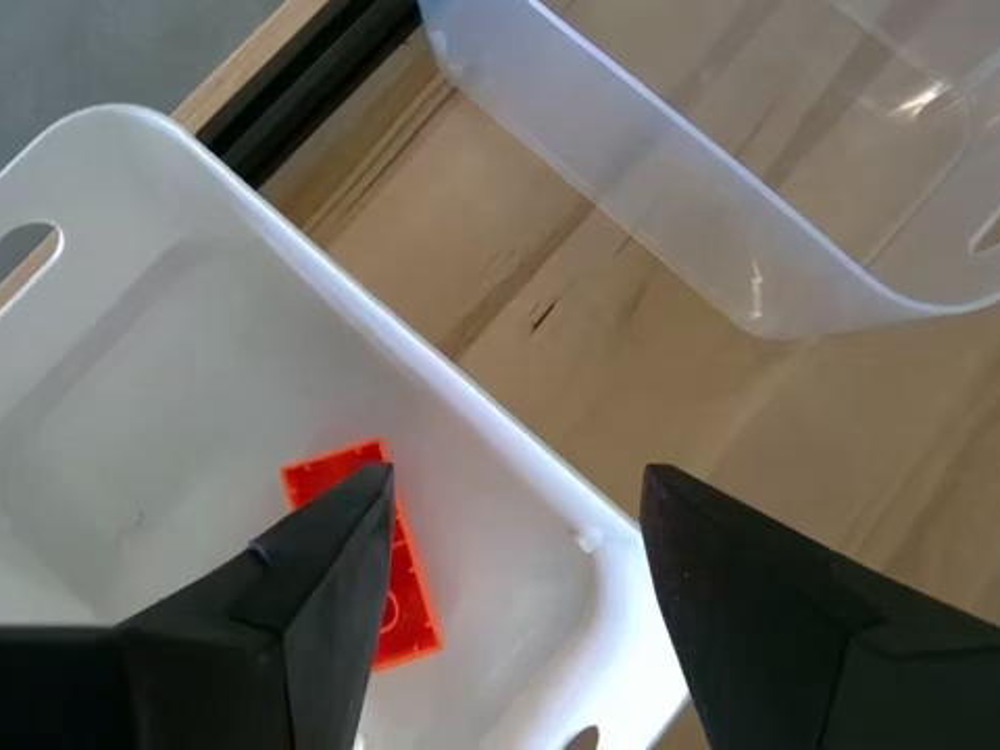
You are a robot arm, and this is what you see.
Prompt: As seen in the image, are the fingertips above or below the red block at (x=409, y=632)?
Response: The fingertips appear above the red block at (x=409, y=632) in the image.

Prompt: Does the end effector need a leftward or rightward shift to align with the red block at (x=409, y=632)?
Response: The answer is left.

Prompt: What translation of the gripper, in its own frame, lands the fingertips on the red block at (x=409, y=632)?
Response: It's 2.8 cm left, 8.6 cm down and 7.0 cm forward.

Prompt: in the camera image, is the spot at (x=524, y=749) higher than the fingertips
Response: No.

